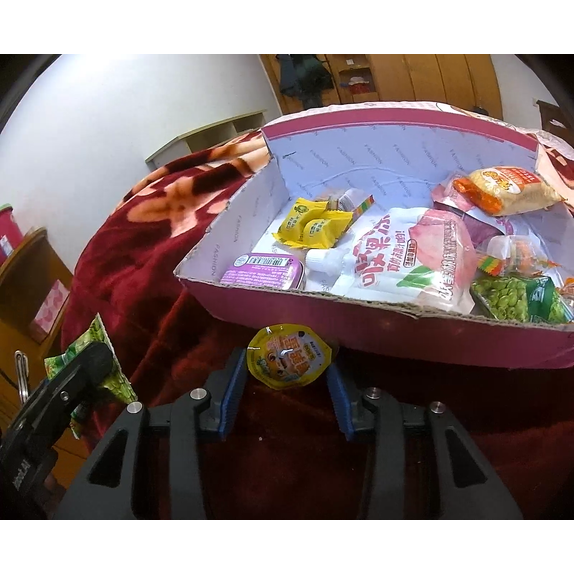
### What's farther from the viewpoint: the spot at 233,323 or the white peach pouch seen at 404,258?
The spot at 233,323

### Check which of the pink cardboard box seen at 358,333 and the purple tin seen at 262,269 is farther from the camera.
The purple tin

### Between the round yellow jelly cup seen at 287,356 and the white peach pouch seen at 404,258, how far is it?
Roughly 7.4 cm

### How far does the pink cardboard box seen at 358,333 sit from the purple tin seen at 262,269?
Roughly 8.0 cm

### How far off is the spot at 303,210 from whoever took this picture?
Roughly 16.6 cm

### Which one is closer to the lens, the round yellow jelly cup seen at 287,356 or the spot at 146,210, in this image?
The round yellow jelly cup seen at 287,356

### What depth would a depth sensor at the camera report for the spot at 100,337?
Roughly 9.3 cm

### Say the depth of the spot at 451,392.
Roughly 7.8 cm

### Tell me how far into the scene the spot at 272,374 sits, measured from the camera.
Roughly 10.9 cm

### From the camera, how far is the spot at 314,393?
Roughly 10.6 cm

